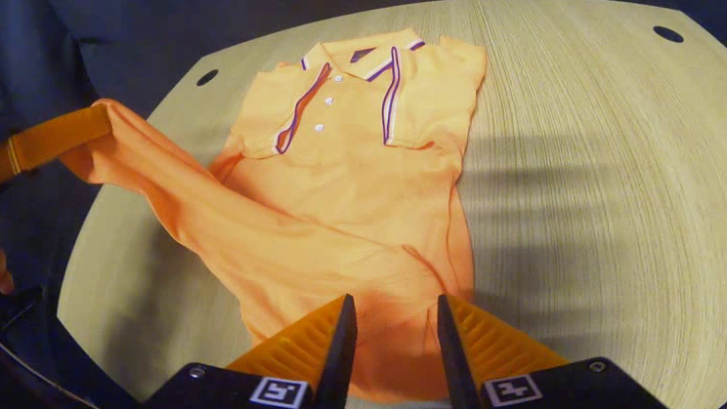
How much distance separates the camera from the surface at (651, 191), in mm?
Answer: 163mm
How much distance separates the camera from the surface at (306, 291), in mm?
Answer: 209mm
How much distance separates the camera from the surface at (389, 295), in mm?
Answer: 192mm
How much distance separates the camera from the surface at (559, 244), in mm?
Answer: 177mm
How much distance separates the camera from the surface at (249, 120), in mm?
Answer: 345mm
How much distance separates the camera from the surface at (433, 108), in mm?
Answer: 258mm
